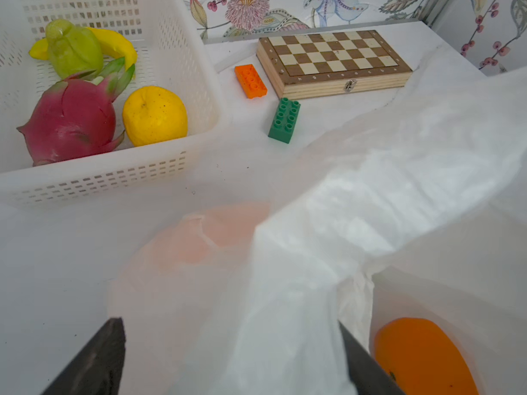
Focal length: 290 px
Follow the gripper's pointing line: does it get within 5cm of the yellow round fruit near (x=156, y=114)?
nope
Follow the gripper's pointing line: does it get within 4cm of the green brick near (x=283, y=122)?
nope
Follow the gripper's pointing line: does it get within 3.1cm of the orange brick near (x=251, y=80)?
nope
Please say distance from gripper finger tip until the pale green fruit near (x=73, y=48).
approximately 40.9cm
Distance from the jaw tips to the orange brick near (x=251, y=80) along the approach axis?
approximately 41.7cm
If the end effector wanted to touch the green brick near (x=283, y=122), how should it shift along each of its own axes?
9.0cm right, then 3.7cm down, then 33.3cm forward
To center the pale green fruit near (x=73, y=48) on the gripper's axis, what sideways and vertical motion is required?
19.5cm left, then 5.2cm up
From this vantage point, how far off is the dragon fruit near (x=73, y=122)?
approximately 28.8cm
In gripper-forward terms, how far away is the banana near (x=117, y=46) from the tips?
approximately 41.3cm
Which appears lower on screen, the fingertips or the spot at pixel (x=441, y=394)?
the spot at pixel (x=441, y=394)
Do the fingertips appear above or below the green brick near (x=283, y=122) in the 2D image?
below
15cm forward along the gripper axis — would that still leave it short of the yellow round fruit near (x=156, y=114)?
yep
